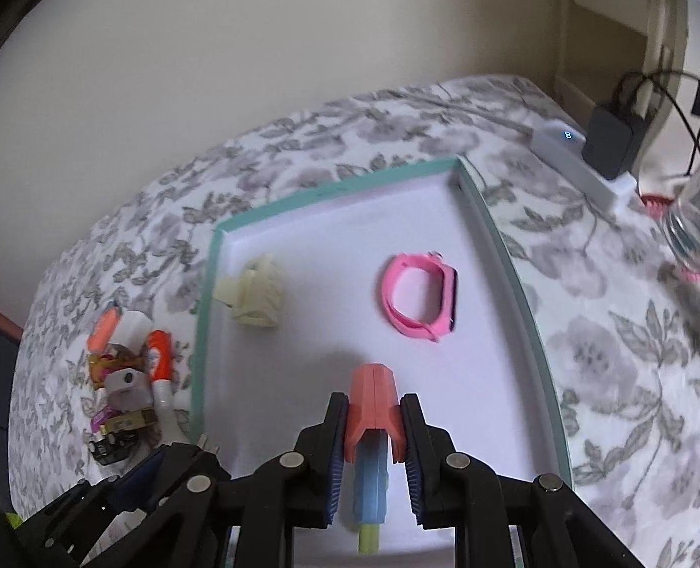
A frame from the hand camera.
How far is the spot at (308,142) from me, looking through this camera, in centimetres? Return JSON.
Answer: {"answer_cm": 36.0}
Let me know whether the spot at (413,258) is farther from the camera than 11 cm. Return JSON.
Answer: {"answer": true}
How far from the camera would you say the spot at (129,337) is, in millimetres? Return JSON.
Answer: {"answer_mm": 249}
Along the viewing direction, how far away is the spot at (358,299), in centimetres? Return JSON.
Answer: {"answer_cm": 22.2}
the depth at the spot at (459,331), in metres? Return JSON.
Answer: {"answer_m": 0.190}
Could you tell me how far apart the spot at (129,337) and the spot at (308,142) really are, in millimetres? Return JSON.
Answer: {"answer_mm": 304}
